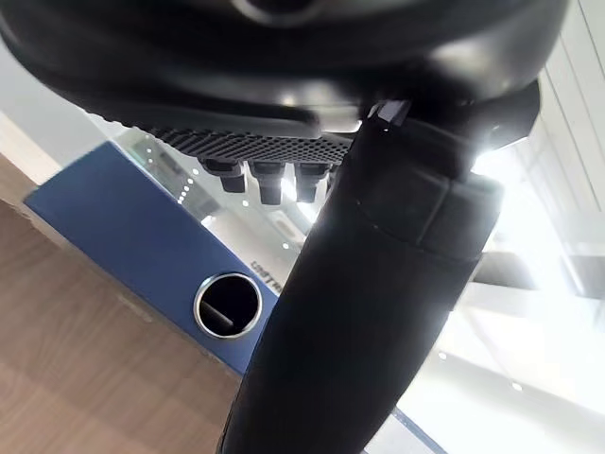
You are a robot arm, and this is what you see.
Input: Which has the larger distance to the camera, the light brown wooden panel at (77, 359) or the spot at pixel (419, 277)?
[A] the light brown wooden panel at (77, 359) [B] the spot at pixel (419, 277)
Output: A
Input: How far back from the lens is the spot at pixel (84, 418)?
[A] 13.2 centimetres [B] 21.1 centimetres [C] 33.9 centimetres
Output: C
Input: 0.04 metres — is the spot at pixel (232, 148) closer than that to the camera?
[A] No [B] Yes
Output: A
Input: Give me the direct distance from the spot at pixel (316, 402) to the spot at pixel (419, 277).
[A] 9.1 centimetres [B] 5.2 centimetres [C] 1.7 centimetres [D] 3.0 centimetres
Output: D
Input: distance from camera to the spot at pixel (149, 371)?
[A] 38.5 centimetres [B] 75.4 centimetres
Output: A
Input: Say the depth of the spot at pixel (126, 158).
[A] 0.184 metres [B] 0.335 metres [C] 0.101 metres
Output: C
